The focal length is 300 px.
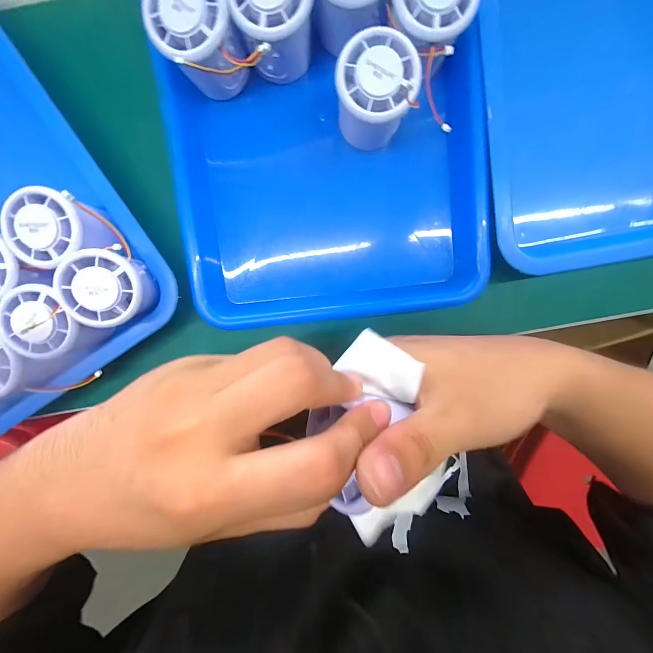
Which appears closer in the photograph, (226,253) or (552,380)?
(552,380)

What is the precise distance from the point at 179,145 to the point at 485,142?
241 millimetres

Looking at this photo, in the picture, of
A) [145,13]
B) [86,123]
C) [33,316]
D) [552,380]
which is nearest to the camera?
[552,380]

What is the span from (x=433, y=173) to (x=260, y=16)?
17.3cm

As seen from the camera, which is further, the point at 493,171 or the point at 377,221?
the point at 377,221

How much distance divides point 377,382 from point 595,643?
173 millimetres

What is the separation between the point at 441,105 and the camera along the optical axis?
0.250m

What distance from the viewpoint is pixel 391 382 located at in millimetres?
153

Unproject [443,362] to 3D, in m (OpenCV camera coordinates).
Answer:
(0.061, 0.018, 0.154)

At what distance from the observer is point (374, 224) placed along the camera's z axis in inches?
12.34

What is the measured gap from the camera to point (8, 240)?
0.707ft

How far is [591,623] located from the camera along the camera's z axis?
0.158 metres

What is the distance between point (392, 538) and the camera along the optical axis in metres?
0.226

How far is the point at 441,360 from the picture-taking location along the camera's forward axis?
0.508 ft

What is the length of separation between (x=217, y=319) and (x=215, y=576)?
0.614ft

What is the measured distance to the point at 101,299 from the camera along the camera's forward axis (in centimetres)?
21.8

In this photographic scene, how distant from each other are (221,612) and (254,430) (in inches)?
7.22

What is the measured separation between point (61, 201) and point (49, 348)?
112 mm

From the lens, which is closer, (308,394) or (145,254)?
(308,394)

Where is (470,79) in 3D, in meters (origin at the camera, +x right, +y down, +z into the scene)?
(0.111, -0.189, 0.227)

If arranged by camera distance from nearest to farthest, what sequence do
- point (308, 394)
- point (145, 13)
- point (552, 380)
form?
point (308, 394) → point (552, 380) → point (145, 13)

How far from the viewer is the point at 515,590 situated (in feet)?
0.599

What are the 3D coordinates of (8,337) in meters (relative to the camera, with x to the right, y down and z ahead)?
(-0.242, 0.008, 0.225)
